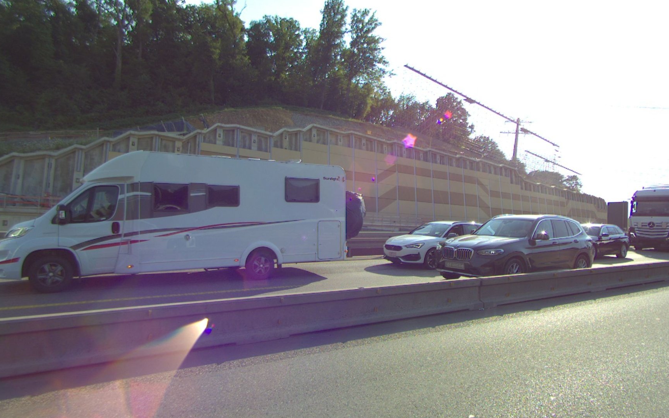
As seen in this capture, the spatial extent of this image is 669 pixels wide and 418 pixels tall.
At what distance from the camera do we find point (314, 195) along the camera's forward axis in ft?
31.7

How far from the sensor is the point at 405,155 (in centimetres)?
7072

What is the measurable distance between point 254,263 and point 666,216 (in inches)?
992

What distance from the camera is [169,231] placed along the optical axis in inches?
308

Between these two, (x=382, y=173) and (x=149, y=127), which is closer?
(x=149, y=127)

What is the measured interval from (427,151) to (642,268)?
67.0 m

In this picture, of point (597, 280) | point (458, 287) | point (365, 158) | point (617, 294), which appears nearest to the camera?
point (458, 287)

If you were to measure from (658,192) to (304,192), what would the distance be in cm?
2405

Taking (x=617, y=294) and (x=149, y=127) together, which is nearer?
(x=617, y=294)

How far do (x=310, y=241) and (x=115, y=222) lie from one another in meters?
4.32

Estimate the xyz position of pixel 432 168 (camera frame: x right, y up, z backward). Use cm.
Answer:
(1907, 767, -7541)

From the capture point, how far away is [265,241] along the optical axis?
8.92m

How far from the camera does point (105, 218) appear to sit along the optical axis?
730cm

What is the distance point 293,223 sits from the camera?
934 centimetres

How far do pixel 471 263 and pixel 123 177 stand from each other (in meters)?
7.59

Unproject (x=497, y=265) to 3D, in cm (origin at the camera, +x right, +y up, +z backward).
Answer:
(355, -119, -843)

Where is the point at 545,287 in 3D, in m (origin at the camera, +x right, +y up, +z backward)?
(4.26, -1.53, -7.82)

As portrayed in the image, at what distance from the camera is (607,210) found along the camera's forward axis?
28626mm

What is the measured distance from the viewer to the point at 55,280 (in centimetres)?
683

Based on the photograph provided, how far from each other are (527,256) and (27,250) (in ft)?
33.7

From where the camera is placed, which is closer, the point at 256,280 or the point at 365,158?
the point at 256,280

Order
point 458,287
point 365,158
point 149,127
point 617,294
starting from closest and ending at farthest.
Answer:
1. point 458,287
2. point 617,294
3. point 149,127
4. point 365,158

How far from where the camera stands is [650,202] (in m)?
24.9
